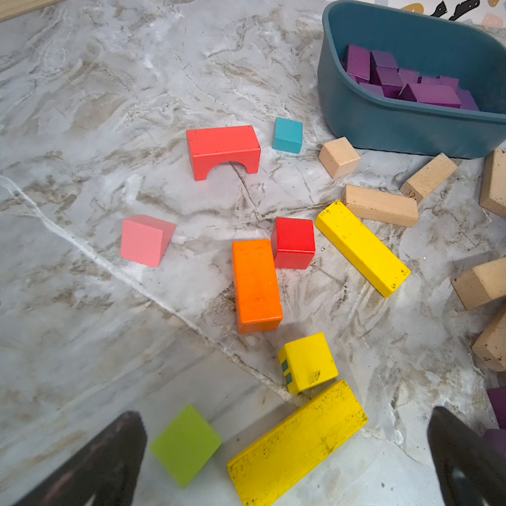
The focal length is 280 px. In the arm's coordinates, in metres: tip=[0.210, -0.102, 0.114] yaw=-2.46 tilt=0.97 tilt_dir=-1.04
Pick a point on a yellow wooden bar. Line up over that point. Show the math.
Yellow wooden bar: pixel (299, 442)
Going straight down, the gripper lands at: (253, 421)
Offset right in the picture ≈ 0.027 m
Offset up in the picture ≈ -0.011 m
Picture right, in the arm's axes = (cos(yaw), sin(yaw)) = (cos(-2.46), sin(-2.46)) = (-0.777, -0.630)
Picture up, in the arm's axes = (-sin(yaw), cos(yaw)) = (0.630, -0.777)
Move = offset right × picture right + offset up × picture up = 0.027 × (-0.777, -0.630) + (-0.011) × (0.630, -0.777) = (-0.028, -0.008) m
New position = tip + move = (0.210, -0.102) + (-0.028, -0.008) = (0.182, -0.110) m
Distance to move = √((-0.028)² + (-0.008)²) = 0.029 m
Already lined up (within 0.02 m)? 0.029 ≥ 0.02, so no
